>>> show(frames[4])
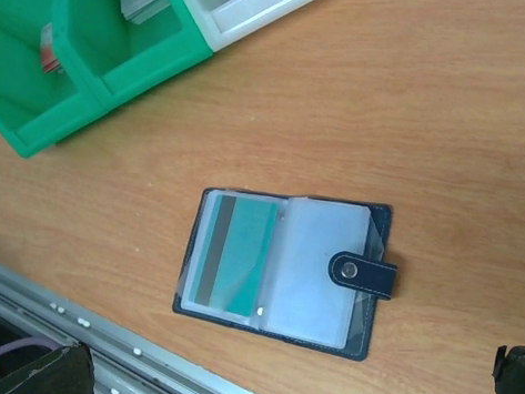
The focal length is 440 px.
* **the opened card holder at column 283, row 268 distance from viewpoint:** 30.5 cm.
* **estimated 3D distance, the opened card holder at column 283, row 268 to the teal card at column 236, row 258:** 4.0 cm.
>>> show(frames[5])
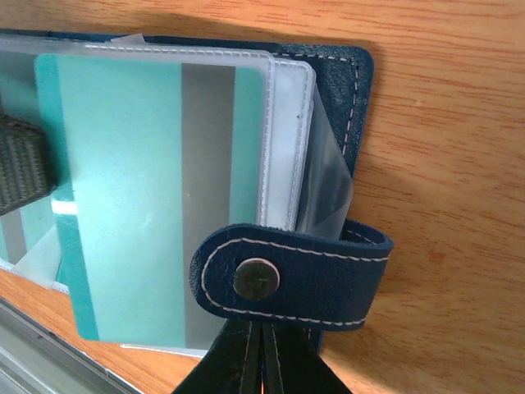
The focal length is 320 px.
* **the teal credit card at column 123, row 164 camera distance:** 8.1 cm.
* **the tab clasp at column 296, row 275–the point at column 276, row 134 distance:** 3.3 cm.
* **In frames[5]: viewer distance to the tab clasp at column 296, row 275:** 6.4 cm.
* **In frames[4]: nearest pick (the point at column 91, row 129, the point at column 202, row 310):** The point at column 202, row 310.
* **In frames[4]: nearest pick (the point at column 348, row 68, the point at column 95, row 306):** The point at column 348, row 68.
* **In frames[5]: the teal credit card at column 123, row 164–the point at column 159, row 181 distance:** 1.0 cm.
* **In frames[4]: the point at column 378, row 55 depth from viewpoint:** 33.1 cm.
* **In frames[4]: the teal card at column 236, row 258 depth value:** 32.5 cm.
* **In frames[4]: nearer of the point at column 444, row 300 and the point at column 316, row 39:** The point at column 444, row 300.
